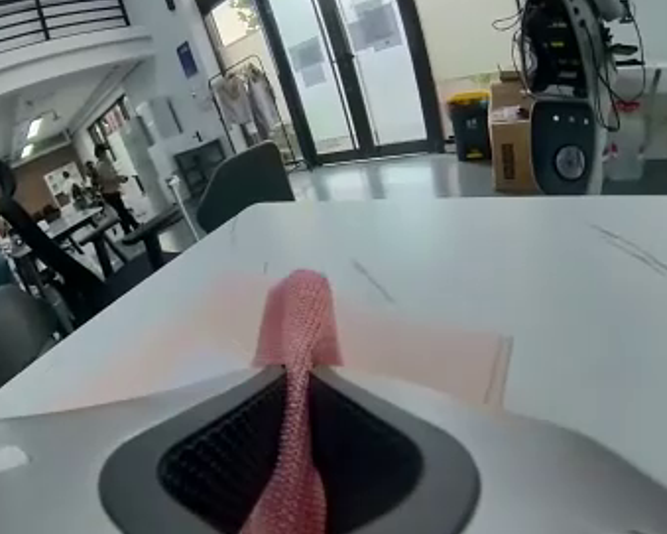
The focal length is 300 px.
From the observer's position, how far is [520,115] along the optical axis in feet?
5.33

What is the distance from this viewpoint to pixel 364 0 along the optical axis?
2.13 m

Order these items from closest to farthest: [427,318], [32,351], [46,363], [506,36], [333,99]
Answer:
[427,318]
[46,363]
[32,351]
[506,36]
[333,99]

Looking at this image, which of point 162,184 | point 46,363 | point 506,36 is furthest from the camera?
point 162,184

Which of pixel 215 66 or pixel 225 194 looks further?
pixel 215 66

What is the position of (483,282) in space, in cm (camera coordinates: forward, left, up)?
(24.4, -12.6, -1.5)

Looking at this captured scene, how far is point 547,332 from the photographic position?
18.7 cm

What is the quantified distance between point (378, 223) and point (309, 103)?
321.8 centimetres

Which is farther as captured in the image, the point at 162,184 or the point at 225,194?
the point at 162,184

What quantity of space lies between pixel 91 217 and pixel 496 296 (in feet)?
6.94

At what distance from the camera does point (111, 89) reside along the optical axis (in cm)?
382.3

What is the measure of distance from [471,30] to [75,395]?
3092mm

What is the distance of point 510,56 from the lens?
1969mm

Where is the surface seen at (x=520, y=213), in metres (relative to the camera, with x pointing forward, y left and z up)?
(0.303, -0.207, 0.053)

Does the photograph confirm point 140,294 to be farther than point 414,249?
Yes

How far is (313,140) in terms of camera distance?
10.886 feet

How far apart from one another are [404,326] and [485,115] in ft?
8.25

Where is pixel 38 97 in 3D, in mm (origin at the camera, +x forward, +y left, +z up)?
(2750, 4382, 2396)

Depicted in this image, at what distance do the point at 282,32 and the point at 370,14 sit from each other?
1.03m

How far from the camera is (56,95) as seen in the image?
10.127 ft

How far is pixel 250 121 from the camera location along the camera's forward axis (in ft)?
10.66

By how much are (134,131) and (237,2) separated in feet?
8.08

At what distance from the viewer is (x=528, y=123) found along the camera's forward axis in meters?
1.53
